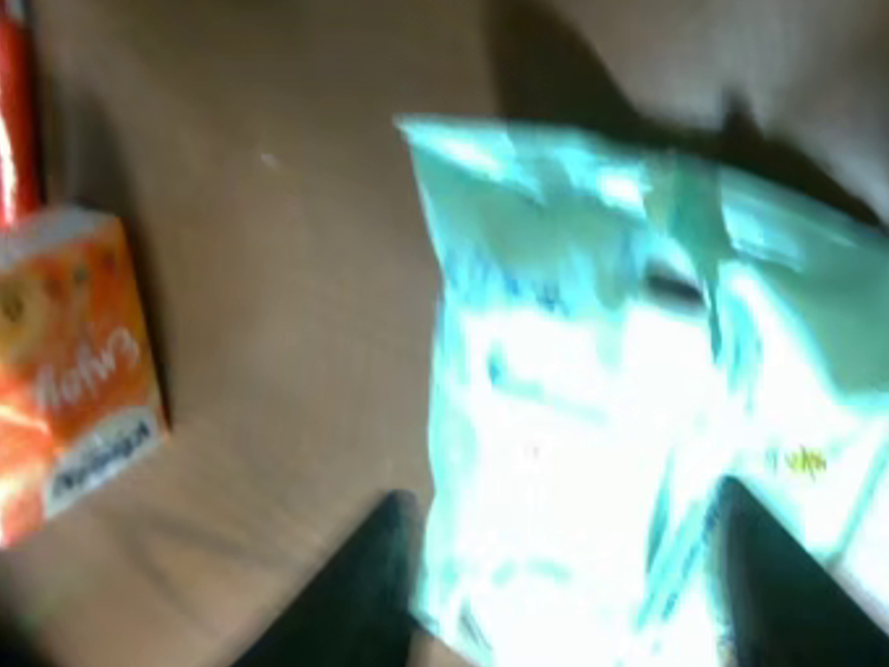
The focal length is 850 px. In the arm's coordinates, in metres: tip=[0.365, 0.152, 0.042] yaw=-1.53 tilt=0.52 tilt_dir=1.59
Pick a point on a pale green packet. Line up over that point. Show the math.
Pale green packet: at (691, 328)
Where the gripper would land: (657, 415)
Error right in the image ≈ 0.003 m
Error up in the image ≈ 0.014 m
Image right, in the arm's axes = (cos(yaw), sin(yaw)) = (cos(-1.53), sin(-1.53)) = (0.041, -0.999)
Image up, in the arm's axes = (-sin(yaw), cos(yaw)) = (0.999, 0.041)
Move = error right × image right + error up × image up = 0.003 × (0.041, -0.999) + 0.014 × (0.999, 0.041) = (0.014, -0.002) m
New position = tip + move = (0.365, 0.152) + (0.014, -0.002) = (0.379, 0.150) m
Length of the move = √(0.014² + (-0.002)²) = 0.014 m
Lined up already (within 0.02 m)? 0.014 < 0.02, so yes
